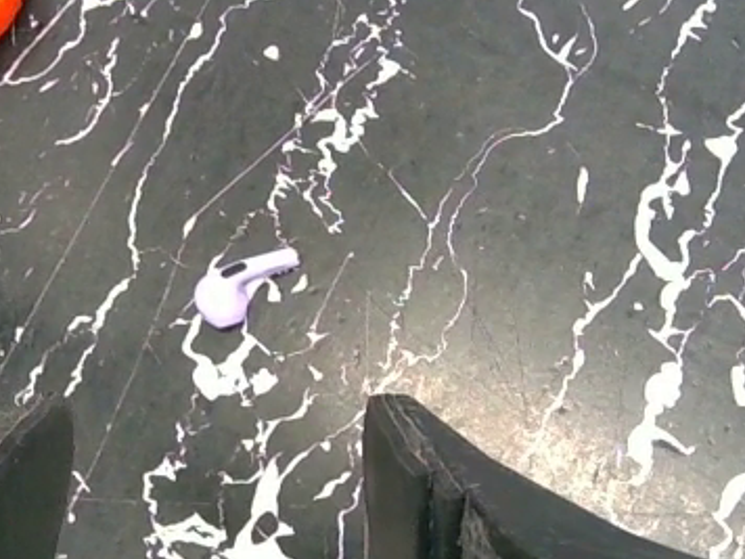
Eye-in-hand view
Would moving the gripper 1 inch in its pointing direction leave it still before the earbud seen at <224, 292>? Yes
